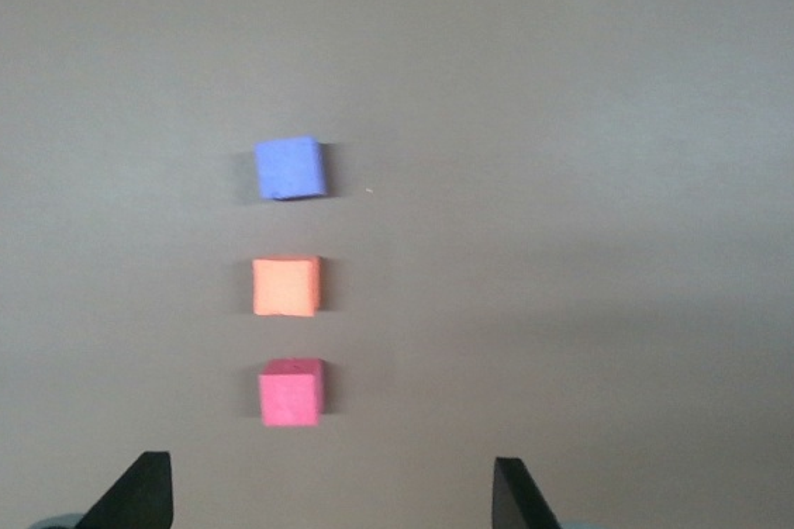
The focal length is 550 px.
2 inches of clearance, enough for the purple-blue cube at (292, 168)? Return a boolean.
False
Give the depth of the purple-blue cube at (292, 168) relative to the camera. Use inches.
Somewhere near 22.2 inches.
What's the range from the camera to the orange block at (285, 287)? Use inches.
22.7 inches, roughly.
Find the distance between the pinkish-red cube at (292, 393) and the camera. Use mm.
Looks like 599 millimetres.
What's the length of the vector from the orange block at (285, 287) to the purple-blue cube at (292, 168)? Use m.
Roughly 0.125 metres in a straight line.
